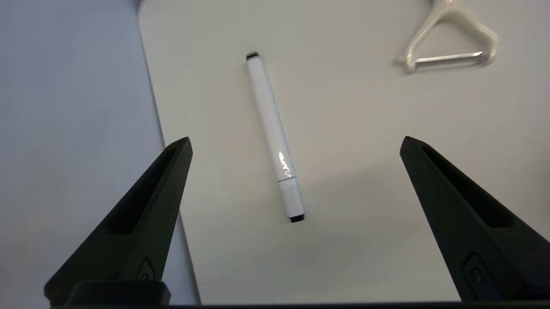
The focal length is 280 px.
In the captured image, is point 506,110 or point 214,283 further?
point 214,283

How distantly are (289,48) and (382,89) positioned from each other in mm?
94

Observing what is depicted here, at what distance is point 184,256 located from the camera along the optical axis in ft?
0.90

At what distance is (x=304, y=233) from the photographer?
248mm

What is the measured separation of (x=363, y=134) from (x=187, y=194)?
178mm

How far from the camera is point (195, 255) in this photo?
10.72 inches

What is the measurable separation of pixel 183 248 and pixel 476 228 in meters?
0.26

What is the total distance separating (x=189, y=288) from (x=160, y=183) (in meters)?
0.22

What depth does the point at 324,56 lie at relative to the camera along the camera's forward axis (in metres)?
0.25

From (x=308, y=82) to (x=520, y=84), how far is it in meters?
0.17

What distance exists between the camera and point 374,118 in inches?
9.46

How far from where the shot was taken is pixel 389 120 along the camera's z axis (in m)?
0.24

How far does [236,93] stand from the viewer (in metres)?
0.27

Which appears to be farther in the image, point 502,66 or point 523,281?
point 502,66

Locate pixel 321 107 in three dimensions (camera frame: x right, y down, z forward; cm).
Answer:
(3.8, -4.6, 25.2)

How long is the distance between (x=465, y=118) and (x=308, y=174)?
0.14 m

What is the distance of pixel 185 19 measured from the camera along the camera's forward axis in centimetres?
29.1

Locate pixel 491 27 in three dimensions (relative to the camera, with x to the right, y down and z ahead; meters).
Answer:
(0.173, -0.106, 0.223)

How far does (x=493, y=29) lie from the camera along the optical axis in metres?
0.22

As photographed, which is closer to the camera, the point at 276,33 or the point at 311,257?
the point at 311,257

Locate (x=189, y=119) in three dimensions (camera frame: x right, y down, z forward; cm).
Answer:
(-9.1, -4.0, 28.2)

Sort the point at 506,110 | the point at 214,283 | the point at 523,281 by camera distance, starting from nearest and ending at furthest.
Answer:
the point at 523,281 → the point at 506,110 → the point at 214,283

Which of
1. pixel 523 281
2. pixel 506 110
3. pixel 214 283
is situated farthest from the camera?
pixel 214 283
